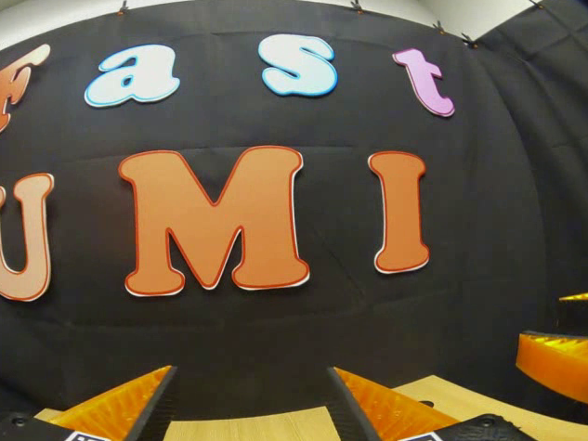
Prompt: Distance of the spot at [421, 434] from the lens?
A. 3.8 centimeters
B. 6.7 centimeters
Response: B

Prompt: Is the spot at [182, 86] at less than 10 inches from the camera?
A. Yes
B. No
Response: B

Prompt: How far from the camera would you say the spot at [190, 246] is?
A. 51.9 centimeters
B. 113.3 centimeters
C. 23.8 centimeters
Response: A

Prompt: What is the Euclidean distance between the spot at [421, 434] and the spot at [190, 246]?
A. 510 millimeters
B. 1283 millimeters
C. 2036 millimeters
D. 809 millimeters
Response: A

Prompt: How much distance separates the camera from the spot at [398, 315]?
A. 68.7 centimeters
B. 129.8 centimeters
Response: A

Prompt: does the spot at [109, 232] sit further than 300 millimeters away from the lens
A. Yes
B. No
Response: A

